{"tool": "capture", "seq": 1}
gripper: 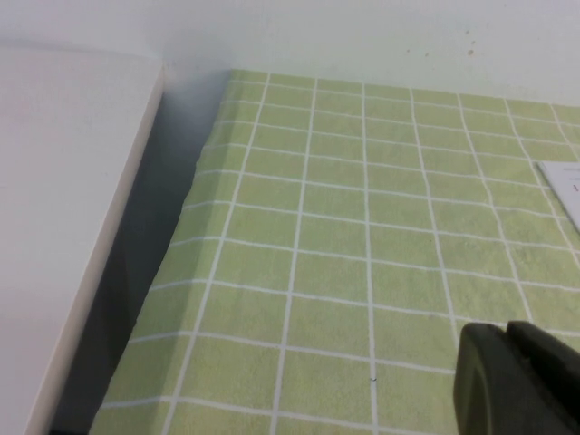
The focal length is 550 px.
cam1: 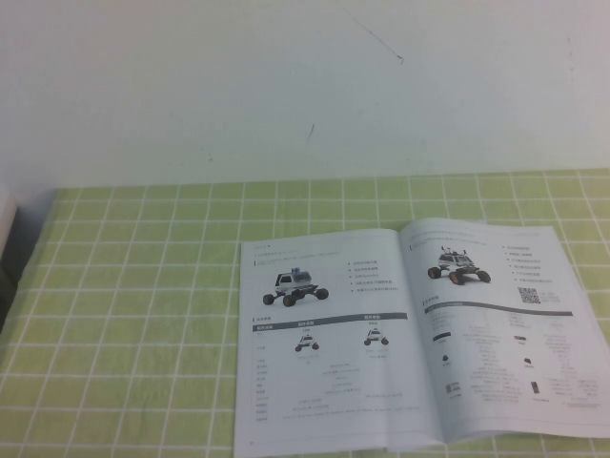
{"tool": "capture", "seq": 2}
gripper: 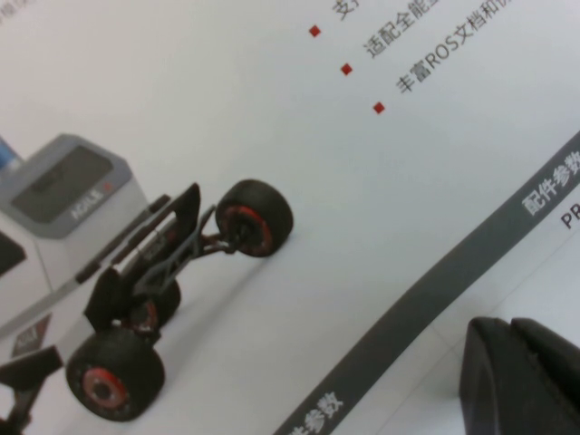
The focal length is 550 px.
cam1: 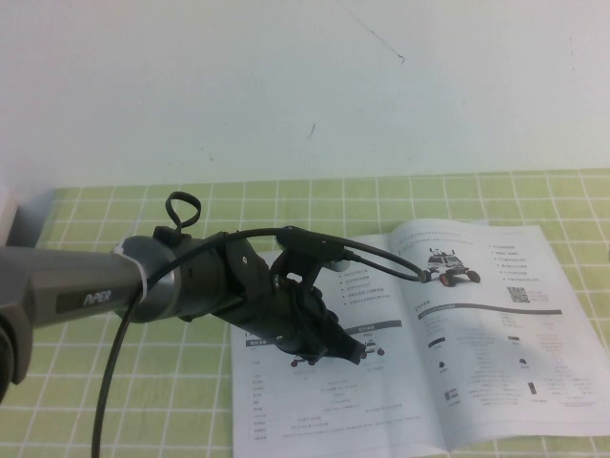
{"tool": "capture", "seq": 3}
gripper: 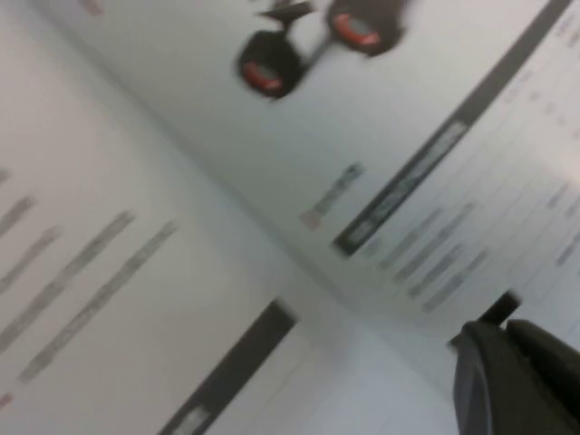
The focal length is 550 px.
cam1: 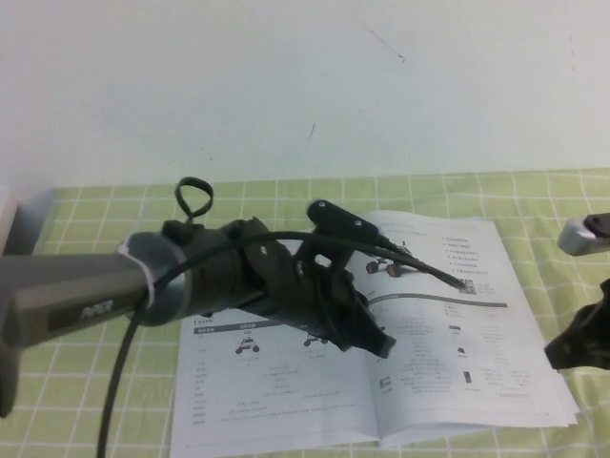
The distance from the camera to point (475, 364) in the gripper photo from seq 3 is 10 cm.
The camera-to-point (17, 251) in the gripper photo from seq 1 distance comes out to 35 cm.
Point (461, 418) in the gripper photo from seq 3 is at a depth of 11 cm.
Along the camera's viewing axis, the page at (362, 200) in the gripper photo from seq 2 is 14 cm out.
